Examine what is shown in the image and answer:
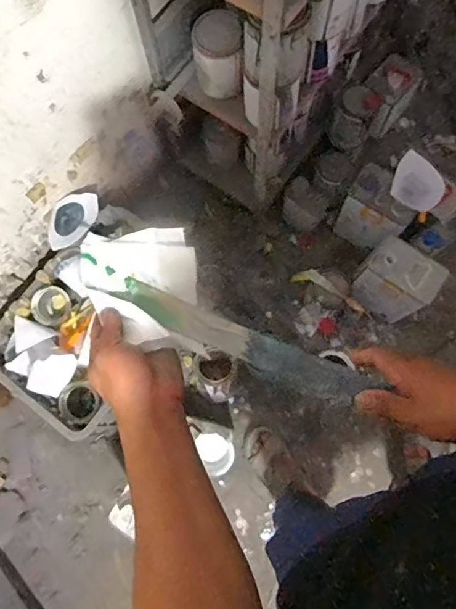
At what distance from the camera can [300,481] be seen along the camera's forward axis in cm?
126.2

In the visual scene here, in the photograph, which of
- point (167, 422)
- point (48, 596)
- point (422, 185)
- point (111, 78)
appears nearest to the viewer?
point (167, 422)

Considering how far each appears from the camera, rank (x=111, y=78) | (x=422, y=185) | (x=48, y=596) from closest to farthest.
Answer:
1. (x=111, y=78)
2. (x=422, y=185)
3. (x=48, y=596)

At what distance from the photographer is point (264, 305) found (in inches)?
55.11

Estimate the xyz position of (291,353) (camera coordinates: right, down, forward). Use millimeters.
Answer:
(176, 136, 1388)

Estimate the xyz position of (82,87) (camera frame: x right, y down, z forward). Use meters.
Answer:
(-0.290, -0.432, 0.943)

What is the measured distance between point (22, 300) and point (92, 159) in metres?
0.38

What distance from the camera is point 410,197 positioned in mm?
1144

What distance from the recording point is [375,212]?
1.20 metres

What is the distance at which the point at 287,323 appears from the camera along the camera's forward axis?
1.40 m

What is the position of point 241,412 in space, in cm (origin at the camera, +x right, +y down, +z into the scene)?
(3.4, 29.2, 135.2)

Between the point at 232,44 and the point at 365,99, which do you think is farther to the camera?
the point at 365,99

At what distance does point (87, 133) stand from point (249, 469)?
0.92 meters

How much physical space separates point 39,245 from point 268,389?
0.71m

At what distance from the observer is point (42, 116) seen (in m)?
0.91

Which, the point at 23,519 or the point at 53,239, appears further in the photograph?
the point at 23,519

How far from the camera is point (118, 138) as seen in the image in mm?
1195

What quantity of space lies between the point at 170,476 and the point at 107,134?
0.94m

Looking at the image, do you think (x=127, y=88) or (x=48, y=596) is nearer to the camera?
(x=127, y=88)

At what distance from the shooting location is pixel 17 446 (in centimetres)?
134.8

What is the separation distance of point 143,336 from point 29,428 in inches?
42.01

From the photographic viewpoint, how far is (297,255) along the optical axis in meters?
1.48

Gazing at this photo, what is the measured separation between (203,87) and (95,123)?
25.4 centimetres
